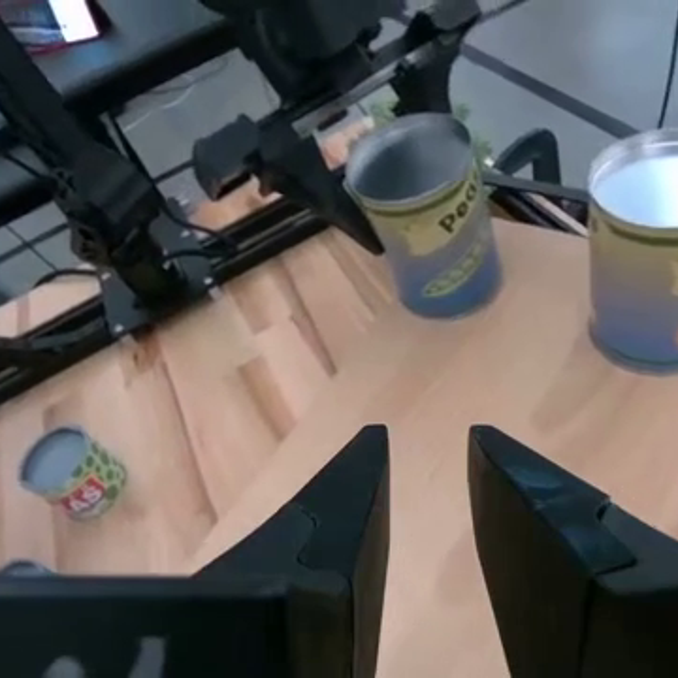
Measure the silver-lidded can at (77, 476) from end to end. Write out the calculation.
True size ≈ 8.2 cm
Endpoints: (36, 444), (111, 504)
Size in the image = √((111 − 36)² + (504 − 444)²) = 96 px
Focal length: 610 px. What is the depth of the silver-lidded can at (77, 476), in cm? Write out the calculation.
Distance from the camera = focal length × true size / size in the image = 610 × 8.2 / 96 = 52.1 cm
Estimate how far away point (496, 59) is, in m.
2.599
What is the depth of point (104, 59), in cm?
86.6
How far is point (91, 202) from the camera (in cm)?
54.6
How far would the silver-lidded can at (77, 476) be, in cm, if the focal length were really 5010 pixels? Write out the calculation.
Distance from the camera = focal length × true size / size in the image = 5010 × 8.2 / 96 = 427.9 cm
